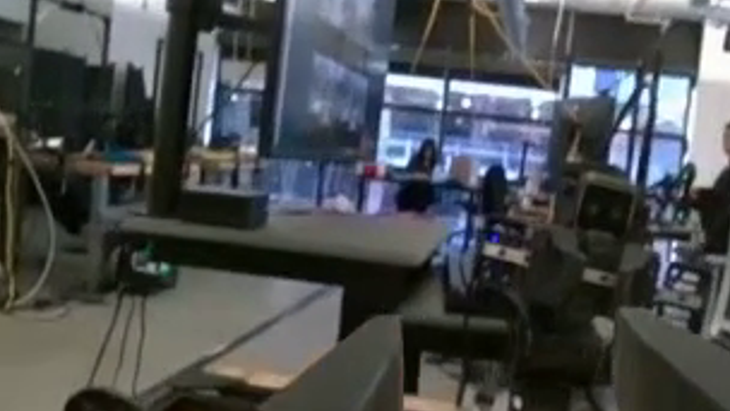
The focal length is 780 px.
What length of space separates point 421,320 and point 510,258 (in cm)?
50.4

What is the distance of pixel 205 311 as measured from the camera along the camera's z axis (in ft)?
14.689

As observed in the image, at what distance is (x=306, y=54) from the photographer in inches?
44.88

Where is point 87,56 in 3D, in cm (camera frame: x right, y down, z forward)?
(-188.7, -102.1, 548.5)

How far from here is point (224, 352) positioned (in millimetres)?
3731

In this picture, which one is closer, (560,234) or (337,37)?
(560,234)

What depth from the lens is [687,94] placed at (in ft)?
16.193

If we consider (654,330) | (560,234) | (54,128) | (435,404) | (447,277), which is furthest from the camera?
(54,128)

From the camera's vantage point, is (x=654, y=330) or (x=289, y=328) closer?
(x=654, y=330)

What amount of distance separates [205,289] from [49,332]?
3.750 ft

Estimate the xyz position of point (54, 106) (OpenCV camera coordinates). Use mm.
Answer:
(-1957, -625, 5089)

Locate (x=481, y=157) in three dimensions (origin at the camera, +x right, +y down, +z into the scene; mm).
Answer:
(746, -305, 4910)

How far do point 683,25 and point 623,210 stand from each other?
4965 mm

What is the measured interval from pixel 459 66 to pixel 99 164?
2.375 metres

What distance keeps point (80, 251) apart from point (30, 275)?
0.385 meters

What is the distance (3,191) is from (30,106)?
0.638 m

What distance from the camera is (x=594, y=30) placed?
513.0 centimetres

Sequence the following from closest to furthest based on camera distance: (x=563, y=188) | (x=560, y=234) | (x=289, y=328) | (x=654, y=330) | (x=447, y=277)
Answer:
1. (x=654, y=330)
2. (x=560, y=234)
3. (x=563, y=188)
4. (x=447, y=277)
5. (x=289, y=328)

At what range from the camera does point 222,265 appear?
120.2cm

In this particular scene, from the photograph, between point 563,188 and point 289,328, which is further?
point 289,328

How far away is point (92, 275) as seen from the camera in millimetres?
4849

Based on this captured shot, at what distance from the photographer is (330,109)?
1312 millimetres

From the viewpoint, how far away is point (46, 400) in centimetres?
306.9
